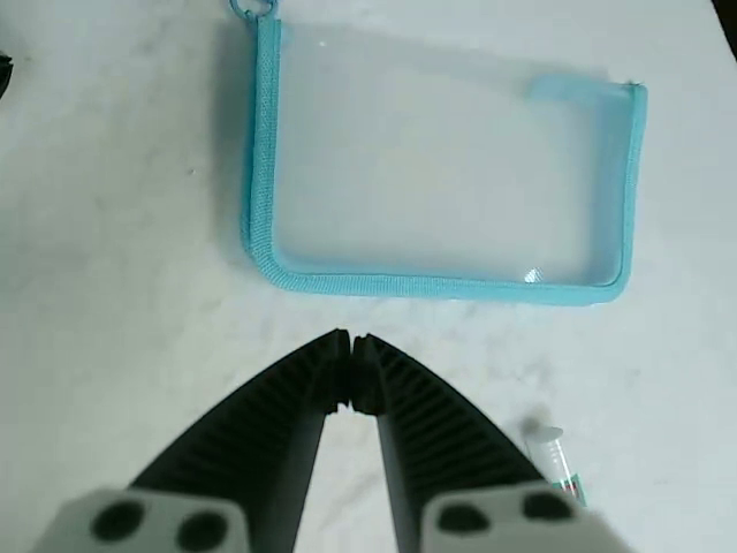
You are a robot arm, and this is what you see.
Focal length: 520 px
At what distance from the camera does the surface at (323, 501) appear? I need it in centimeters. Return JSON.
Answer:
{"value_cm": 24.1}
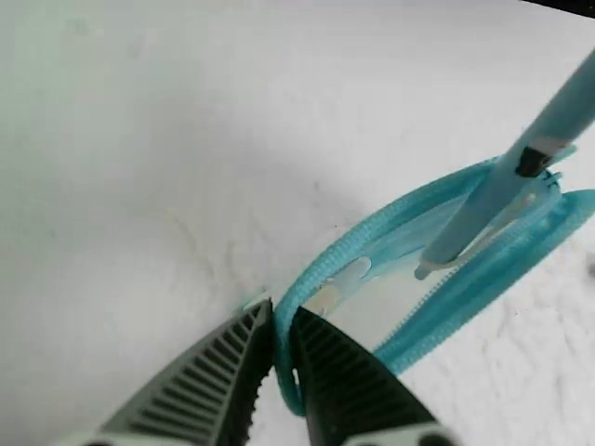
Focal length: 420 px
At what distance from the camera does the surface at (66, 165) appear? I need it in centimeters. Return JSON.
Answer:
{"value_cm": 32.7}
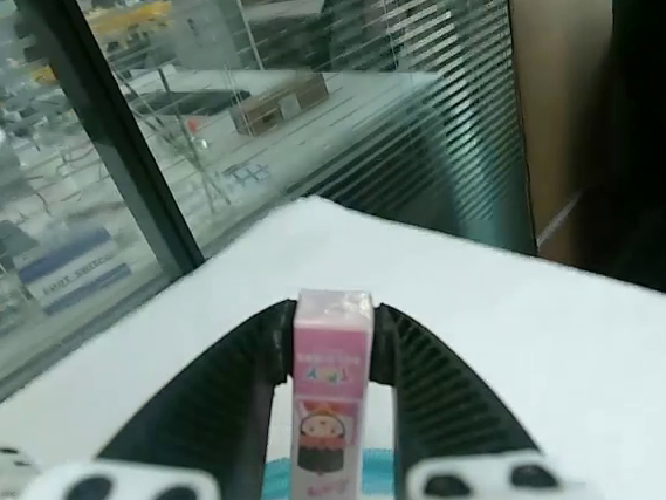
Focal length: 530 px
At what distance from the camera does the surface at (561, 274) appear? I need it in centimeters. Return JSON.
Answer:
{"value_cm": 49.1}
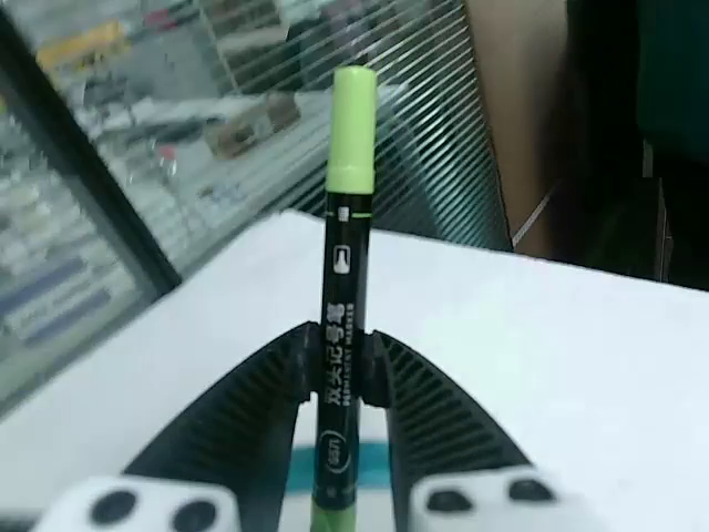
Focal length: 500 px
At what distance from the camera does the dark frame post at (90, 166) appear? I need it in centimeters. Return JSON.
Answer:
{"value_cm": 58.4}
